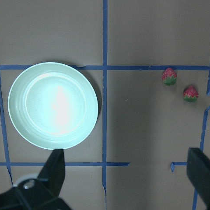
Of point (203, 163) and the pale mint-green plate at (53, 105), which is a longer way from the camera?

The pale mint-green plate at (53, 105)

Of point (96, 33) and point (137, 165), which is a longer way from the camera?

Point (137, 165)

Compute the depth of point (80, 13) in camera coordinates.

425 millimeters

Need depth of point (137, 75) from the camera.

453 millimeters

